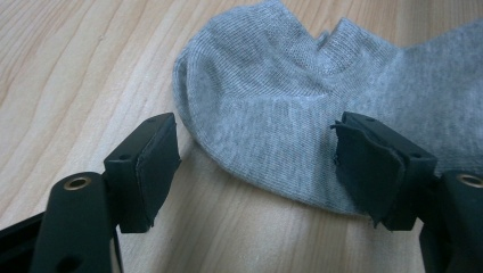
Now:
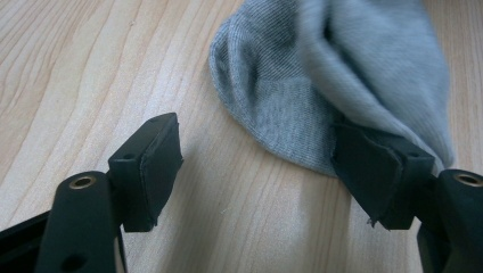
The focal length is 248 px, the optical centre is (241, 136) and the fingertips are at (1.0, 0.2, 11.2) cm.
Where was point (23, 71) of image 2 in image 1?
out of view
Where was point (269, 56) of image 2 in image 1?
[235, 73]
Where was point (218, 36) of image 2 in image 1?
[184, 52]
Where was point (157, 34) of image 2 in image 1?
[126, 50]
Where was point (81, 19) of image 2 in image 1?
[48, 32]
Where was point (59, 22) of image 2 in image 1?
[25, 34]
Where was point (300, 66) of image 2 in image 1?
[267, 85]
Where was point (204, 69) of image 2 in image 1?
[170, 89]
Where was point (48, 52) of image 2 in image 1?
[9, 66]
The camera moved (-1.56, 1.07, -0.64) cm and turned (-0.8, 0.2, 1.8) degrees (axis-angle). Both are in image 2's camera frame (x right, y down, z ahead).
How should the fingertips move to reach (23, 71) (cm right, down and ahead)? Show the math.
Match in image 1: out of view, so can't triangulate
Estimated depth ≈ 12.3 cm
Right of the camera = (x - centre x) * depth / focal length = (23 - 241) * 12.3 / 248 = -10.8 cm
Down from the camera = (y - centre y) * depth / focal length = (71 - 136) * 12.3 / 248 = -3.2 cm
From the fingertips = (right, down, depth) - fingertips = (-10.8, -3.2, 12.3) - (1.0, 0.2, 11.2) = (-11.8, -3.4, 1.1) cm
Between the fingers? no
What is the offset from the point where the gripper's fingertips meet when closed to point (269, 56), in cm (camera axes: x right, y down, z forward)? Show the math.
Match in image 1: (235, 73)
Lens distortion: small
Without the rotation = (235, 73) rotated by (0.8, -0.2, -1.8) degrees = (232, 70)
Shift in x = 232 - 269 = -37 px
Pixels from centre = 232 - 241 = -9 px
Depth = (focal length * move right - pixels from centre * move ahead) / shift = (248 * (-1.56) - (-9) * (-0.64)) / (-37) = (-386.88 - 5.76) / (-37) = -392.64 / (-37) = 10.6 cm
Right of the camera = (x - centre x) * depth / focal length = (269 - 241) * 10.6 / 248 = 1.2 cm
Down from the camera = (y - centre y) * depth / focal length = (56 - 136) * 10.6 / 248 = -3.4 cm
From the fingertips = (right, down, depth) - fingertips = (1.2, -3.4, 10.6) - (1.0, 0.2, 11.2) = (0.2, -3.6, -0.6) cm
Between the fingers? no
